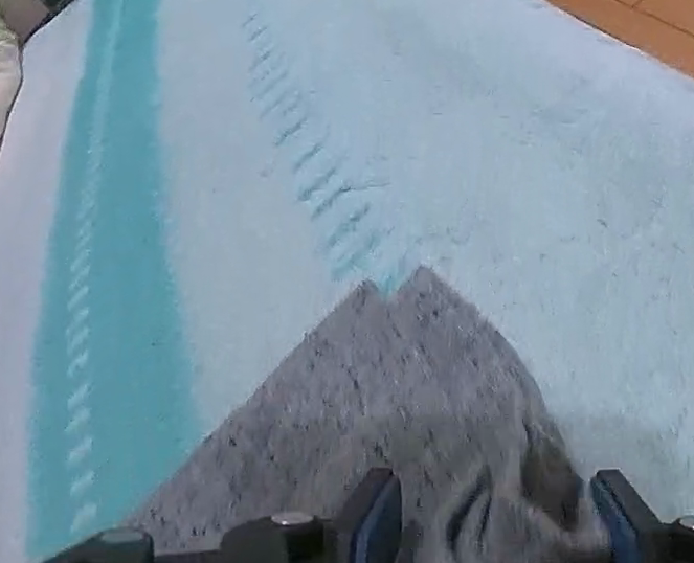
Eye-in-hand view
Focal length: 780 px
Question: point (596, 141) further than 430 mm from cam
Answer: no

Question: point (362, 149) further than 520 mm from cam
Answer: no

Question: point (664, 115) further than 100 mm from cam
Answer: yes

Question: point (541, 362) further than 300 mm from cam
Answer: no

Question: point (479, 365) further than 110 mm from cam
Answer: yes

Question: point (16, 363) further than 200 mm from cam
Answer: yes

